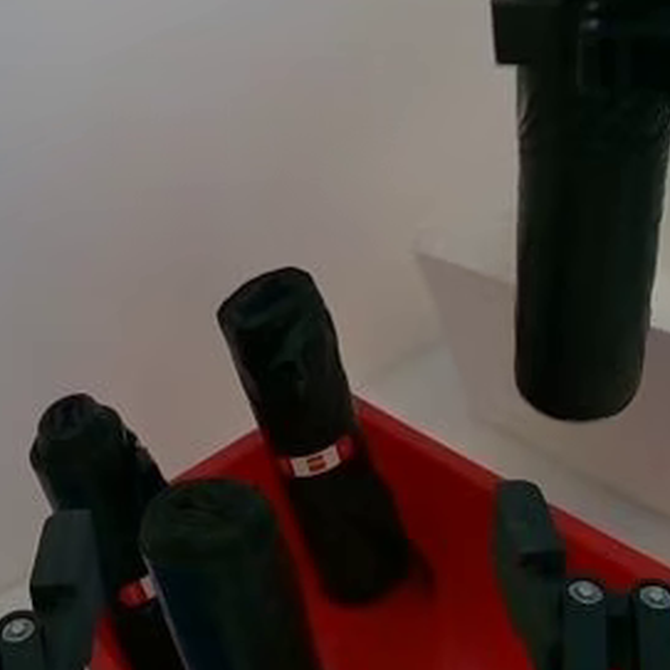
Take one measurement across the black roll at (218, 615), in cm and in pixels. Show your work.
Actual size ≈ 3.9 cm
Edge pixels: (172, 632), (298, 588)
Size in pixels = sqrt((298 - 172)^2 + (632 - 588)^2) = 133 px
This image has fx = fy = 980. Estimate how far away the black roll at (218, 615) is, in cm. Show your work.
Depth = focal length * actual size / size in pixels = 980 * 3.9 / 133 = 28.7 cm
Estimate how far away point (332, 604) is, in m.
0.458
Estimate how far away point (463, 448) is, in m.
0.547
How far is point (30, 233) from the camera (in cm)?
51.2
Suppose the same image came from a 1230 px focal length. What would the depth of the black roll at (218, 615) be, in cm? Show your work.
Depth = focal length * actual size / size in pixels = 1230 * 3.9 / 133 = 36.1 cm
